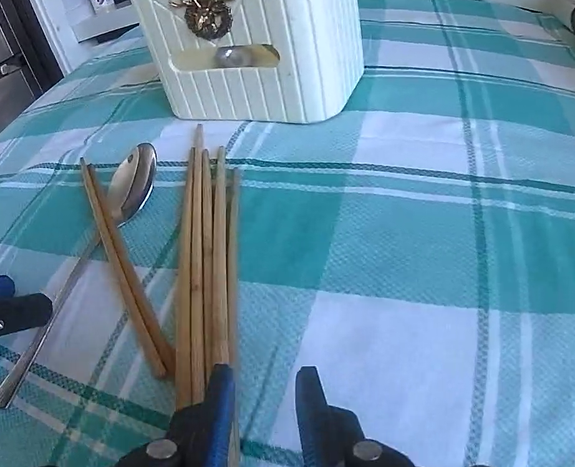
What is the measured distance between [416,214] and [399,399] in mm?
106

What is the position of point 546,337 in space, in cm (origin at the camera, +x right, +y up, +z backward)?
(12.0, -4.4, -14.1)

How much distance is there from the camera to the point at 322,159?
0.25 metres

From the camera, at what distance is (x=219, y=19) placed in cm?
23.9

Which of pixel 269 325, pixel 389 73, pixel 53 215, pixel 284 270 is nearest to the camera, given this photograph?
pixel 269 325

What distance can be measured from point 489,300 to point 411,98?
19.7 centimetres

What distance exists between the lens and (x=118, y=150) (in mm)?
313

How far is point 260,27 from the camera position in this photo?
0.770 feet

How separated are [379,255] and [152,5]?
0.24 metres

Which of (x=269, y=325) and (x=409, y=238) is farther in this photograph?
(x=409, y=238)

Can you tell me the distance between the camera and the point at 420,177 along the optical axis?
0.23 metres

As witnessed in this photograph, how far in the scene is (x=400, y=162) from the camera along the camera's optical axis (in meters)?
0.24

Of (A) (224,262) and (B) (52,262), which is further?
(B) (52,262)

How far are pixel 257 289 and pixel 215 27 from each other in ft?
0.62

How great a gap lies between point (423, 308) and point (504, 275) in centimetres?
4.8

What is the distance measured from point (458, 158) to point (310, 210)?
10.9cm

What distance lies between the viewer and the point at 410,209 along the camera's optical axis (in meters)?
0.21

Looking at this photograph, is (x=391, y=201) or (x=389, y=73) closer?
(x=391, y=201)

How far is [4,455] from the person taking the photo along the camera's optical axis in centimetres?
13.2

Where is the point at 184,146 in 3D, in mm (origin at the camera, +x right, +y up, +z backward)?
(-81, 71, -295)

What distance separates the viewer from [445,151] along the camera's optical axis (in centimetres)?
24.1

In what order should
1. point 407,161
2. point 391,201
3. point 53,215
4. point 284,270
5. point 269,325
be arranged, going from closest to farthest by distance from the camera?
1. point 269,325
2. point 284,270
3. point 391,201
4. point 407,161
5. point 53,215

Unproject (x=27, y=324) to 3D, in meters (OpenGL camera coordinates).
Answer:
(-0.137, -0.045, -0.164)
